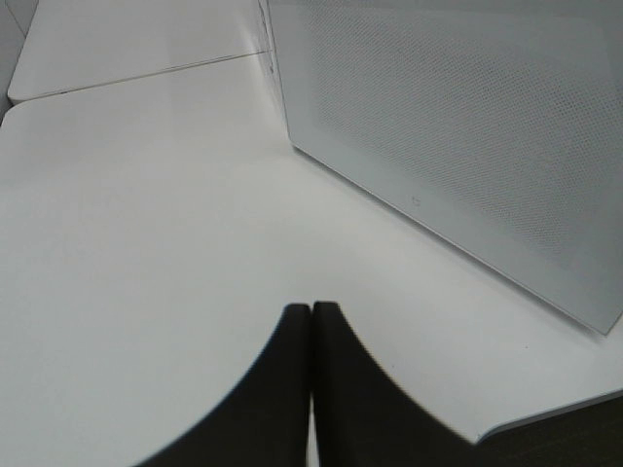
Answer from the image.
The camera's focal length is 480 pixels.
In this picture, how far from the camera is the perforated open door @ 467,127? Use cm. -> 33
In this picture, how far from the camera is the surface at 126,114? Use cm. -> 66
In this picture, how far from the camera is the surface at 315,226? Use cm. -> 48
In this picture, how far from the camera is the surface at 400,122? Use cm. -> 39
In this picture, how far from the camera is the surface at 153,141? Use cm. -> 61
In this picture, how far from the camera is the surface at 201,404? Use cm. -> 37
